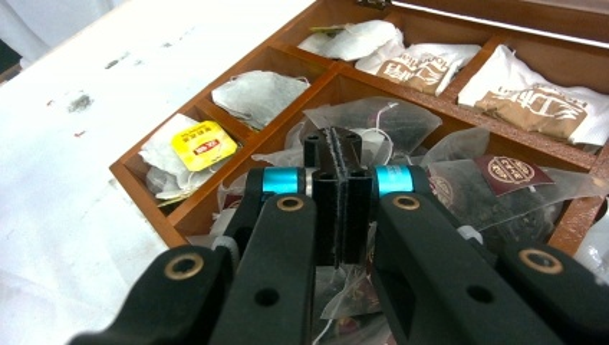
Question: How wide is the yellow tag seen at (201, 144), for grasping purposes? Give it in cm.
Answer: I'd put it at 3 cm.

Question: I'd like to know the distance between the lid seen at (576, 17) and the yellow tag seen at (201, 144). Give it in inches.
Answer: Best guess: 7 in.

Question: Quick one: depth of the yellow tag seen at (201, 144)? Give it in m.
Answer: Depth: 0.17 m.

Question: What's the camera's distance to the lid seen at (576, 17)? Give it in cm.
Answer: Roughly 14 cm.

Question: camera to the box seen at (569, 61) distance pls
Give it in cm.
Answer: The depth is 15 cm.

